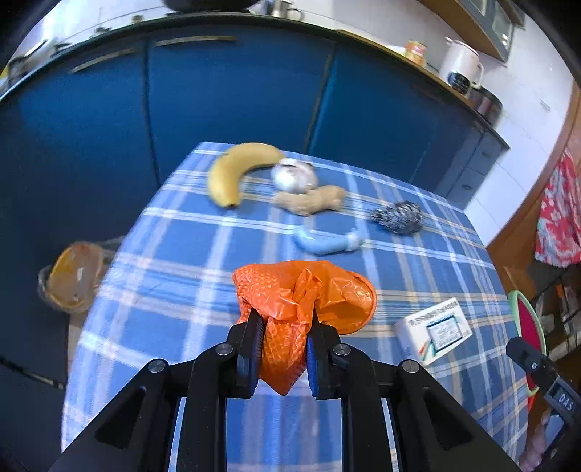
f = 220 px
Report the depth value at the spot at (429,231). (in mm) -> 286 millimeters
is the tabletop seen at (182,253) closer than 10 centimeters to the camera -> Nope
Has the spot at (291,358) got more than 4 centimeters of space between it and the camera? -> Yep
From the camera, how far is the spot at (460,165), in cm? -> 76 centimeters
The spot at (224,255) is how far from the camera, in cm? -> 20 centimeters
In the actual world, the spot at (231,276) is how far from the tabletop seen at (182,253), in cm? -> 5 centimeters
